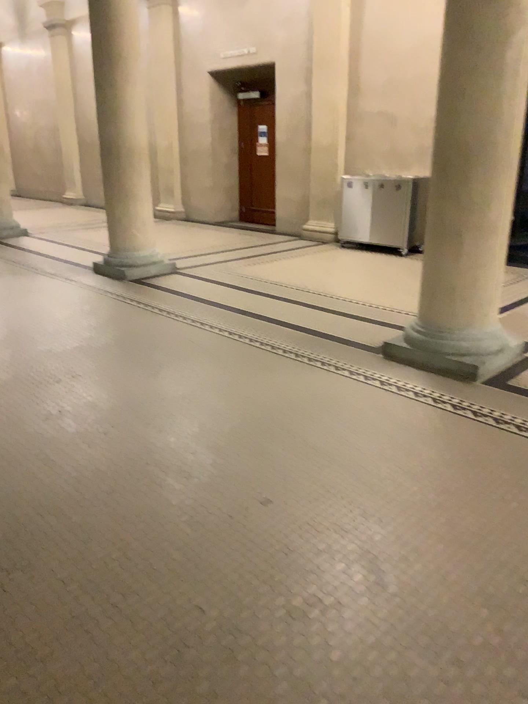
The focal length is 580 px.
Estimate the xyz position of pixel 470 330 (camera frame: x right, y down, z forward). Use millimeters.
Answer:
(1387, -95, 3902)

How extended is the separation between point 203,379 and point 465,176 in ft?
6.87

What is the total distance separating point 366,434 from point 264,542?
3.45 ft

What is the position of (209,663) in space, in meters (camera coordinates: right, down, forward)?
(-0.16, 0.94, 1.73)

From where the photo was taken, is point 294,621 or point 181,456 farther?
point 181,456

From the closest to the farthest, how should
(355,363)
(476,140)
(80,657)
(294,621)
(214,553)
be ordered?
(80,657) → (294,621) → (214,553) → (476,140) → (355,363)

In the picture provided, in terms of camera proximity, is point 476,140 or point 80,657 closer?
point 80,657

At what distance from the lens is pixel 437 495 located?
8.41 feet

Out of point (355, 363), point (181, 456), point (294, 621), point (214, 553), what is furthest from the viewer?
point (355, 363)

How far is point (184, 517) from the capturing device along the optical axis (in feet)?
7.91

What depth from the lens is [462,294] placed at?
3855 mm

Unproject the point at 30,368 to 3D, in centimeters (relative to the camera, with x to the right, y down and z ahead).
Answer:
(-161, 17, 403)

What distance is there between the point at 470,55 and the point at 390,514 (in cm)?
268

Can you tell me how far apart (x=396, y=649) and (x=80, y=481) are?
5.15 ft

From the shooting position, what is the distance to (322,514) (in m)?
2.43

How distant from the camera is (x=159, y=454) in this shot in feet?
9.58

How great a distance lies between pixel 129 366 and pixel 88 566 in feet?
6.77

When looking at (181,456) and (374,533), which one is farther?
(181,456)

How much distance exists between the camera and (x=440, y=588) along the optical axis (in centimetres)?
202

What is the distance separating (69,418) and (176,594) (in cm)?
161

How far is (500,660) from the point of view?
174cm

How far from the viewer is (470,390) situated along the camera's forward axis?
3684mm

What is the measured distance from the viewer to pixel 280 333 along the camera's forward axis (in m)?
4.80
